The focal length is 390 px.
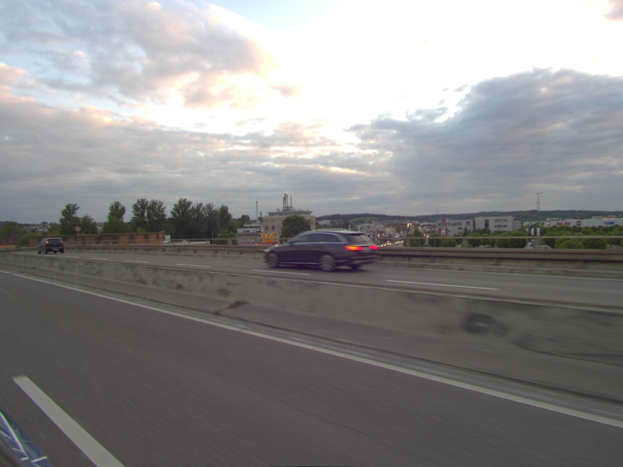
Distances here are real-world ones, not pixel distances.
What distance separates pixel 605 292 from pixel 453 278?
3.83m

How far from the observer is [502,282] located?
1009 cm

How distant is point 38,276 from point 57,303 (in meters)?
8.85

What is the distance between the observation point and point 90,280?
43.6ft

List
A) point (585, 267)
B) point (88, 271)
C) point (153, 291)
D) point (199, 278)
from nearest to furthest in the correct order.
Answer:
point (199, 278) → point (153, 291) → point (585, 267) → point (88, 271)

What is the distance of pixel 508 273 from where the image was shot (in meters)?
12.4

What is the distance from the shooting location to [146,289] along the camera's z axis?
34.4ft

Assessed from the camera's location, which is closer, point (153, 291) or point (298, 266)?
point (153, 291)

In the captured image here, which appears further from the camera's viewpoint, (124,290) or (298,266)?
(298,266)

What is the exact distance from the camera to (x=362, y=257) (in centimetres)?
1272

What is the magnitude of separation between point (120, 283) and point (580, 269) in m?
13.8

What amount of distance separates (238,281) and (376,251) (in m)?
5.65

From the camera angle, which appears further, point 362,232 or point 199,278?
point 362,232

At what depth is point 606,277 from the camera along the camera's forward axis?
10.9m

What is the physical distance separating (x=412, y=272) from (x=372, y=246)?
194 centimetres

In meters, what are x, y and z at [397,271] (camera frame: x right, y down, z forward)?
(3.10, 1.32, 13.96)

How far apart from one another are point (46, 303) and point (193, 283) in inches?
132

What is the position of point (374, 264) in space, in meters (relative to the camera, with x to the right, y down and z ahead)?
(2.03, 0.97, 12.52)

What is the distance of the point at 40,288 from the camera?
11807mm

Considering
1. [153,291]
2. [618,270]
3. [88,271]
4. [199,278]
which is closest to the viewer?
[199,278]

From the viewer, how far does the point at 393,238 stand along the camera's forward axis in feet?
42.8

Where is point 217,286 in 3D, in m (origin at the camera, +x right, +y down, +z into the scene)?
(-2.08, 1.15, 8.66)

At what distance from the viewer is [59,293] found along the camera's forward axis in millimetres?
10753
